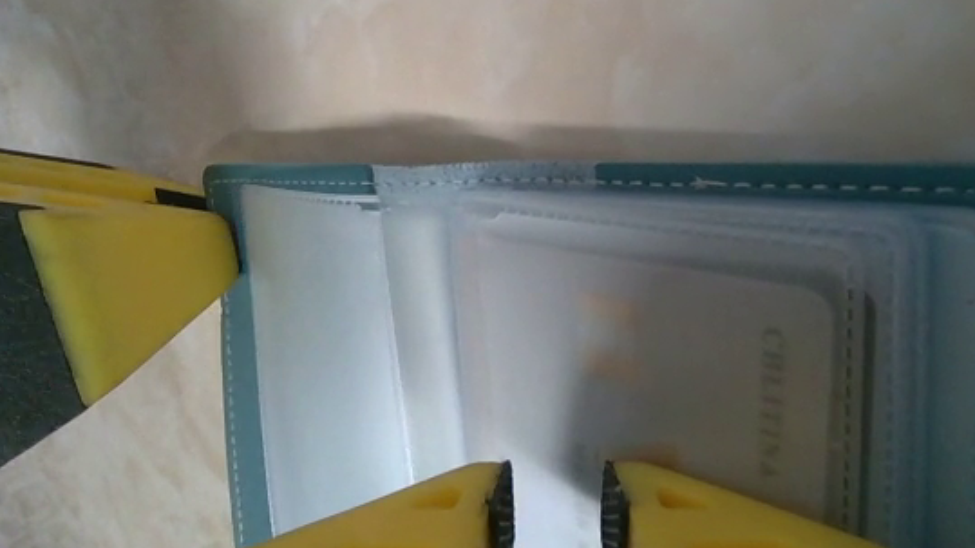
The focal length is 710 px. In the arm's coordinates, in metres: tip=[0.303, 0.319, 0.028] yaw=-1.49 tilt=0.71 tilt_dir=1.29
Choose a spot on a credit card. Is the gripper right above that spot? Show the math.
Credit card: pixel (702, 384)
Going straight down, the gripper lands at: (614, 458)
Offset right in the picture ≈ 0.013 m
Offset up in the picture ≈ 0.015 m
Picture right, in the arm's axes = (cos(yaw), sin(yaw)) = (cos(-1.49), sin(-1.49)) = (0.081, -0.997)
Picture up, in the arm's axes = (-sin(yaw), cos(yaw)) = (0.997, 0.081)
Move = offset right · picture right + offset up · picture up = 0.013 · (0.081, -0.997) + 0.015 · (0.997, 0.081) = (0.016, -0.012) m
Goal = tip + move = (0.303, 0.319) + (0.016, -0.012) = (0.319, 0.307) m
Length of the move = √(0.016² + (-0.012)²) = 0.02000 m
Lined up (within 0.02 m)? 0.02000 ≥ 0.02, so no
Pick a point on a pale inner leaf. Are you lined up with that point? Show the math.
Pale inner leaf: pixel (538, 420)
Going straight down, the gripper lands at: (614, 458)
Offset right in the picture ≈ -0.014 m
Offset up in the picture ≈ 0.001 m
Picture right, in the arm's axes = (cos(yaw), sin(yaw)) = (cos(-1.49), sin(-1.49)) = (0.081, -0.997)
Picture up, in the arm's axes = (-sin(yaw), cos(yaw)) = (0.997, 0.081)
Move = offset right · picture right + offset up · picture up = -0.014 · (0.081, -0.997) + 0.001 · (0.997, 0.081) = (0.000, 0.014) m
Goal = tip + move = (0.303, 0.319) + (0.000, 0.014) = (0.303, 0.333) m
Length of the move = √(0.000² + 0.014²) = 0.014 m
Lined up (within 0.02 m)? 0.014 < 0.02, so yes
